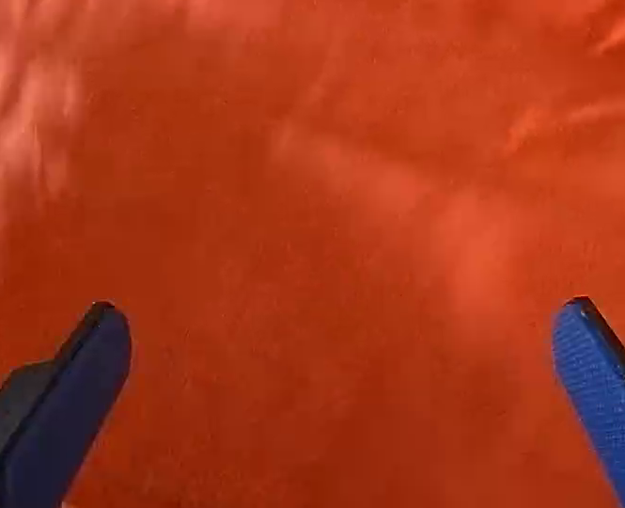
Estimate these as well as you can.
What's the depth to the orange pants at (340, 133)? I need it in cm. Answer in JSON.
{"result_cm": 17}
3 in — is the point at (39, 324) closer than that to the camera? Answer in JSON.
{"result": false}
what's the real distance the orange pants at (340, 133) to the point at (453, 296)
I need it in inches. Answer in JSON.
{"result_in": 2}
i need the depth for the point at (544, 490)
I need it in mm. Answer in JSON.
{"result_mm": 117}
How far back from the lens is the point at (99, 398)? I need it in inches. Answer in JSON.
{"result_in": 4}
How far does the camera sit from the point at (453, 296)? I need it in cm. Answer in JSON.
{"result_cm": 14}
